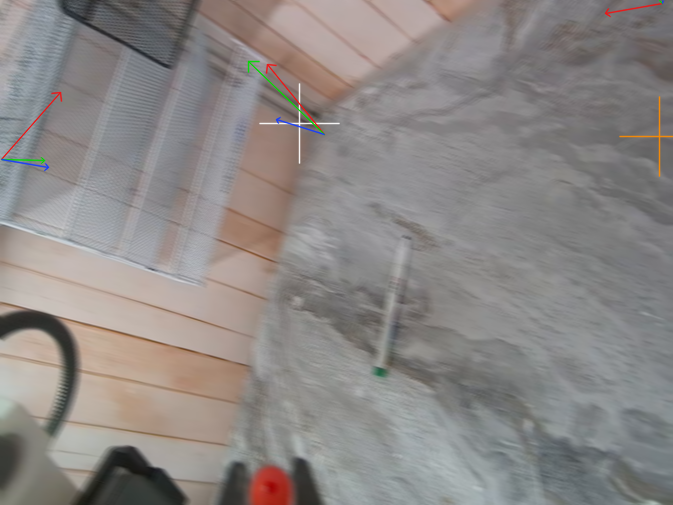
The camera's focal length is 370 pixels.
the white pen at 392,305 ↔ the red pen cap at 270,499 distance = 31.1 cm
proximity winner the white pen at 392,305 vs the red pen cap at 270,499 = the red pen cap
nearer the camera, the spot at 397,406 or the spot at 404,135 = the spot at 397,406
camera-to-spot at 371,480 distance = 33.8 cm
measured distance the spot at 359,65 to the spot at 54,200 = 48.2 cm
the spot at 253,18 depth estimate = 55.3 cm
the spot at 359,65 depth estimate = 59.5 cm
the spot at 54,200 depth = 45.5 cm
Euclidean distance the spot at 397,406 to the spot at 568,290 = 15.7 cm
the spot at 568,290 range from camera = 27.3 cm
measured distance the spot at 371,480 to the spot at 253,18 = 58.1 cm
